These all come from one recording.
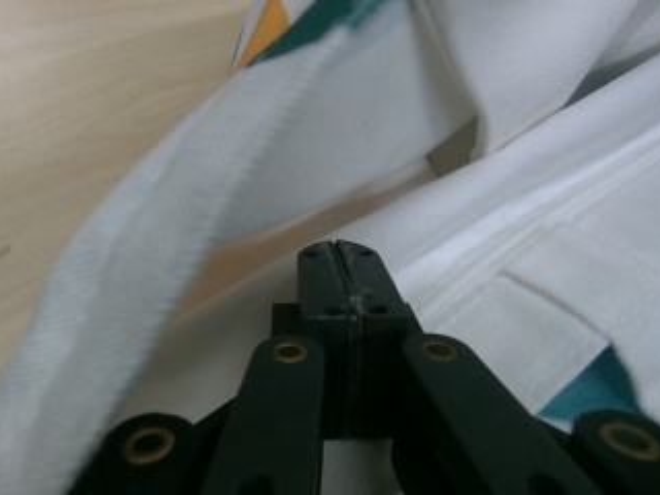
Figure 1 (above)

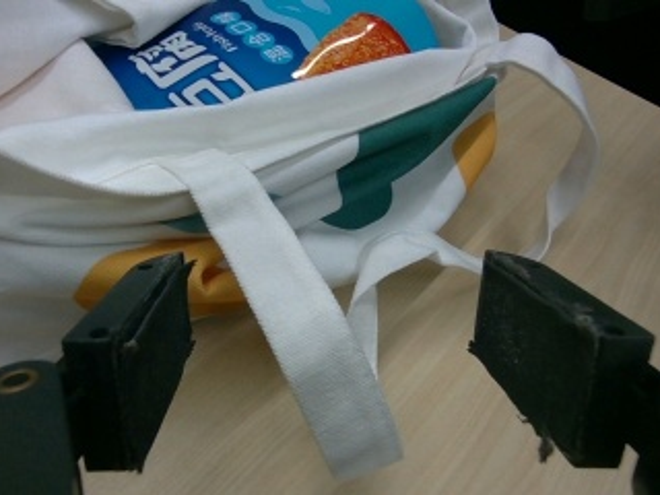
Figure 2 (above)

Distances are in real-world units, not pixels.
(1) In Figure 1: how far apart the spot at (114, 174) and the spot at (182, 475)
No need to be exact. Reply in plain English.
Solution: The distance from the spot at (114, 174) to the spot at (182, 475) is 18 cm.
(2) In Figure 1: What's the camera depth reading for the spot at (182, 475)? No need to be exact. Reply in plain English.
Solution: Relative to the camera, the spot at (182, 475) sits at a depth of 5 cm.
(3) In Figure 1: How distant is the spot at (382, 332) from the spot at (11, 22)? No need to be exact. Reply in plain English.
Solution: The estimated distance from the spot at (382, 332) to the spot at (11, 22) is 25 cm.
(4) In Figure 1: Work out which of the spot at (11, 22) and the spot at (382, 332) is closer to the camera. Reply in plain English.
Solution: When the spot at (11, 22) and the spot at (382, 332) are compared by distance to the camera, the closer is the spot at (382, 332).
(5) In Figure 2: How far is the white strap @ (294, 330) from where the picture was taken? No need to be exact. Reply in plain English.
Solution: Seen from the camera, the white strap @ (294, 330) lies at a depth of 13 cm.
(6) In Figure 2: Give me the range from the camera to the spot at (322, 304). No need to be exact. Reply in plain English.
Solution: The depth at the spot at (322, 304) is 13 cm.
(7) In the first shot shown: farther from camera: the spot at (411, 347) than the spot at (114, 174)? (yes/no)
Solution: No.
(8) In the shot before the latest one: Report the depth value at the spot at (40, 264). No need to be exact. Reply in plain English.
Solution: In camera coordinates, the spot at (40, 264) has a depth of 17 cm.
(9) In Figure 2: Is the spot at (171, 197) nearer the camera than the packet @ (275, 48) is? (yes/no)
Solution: Yes.
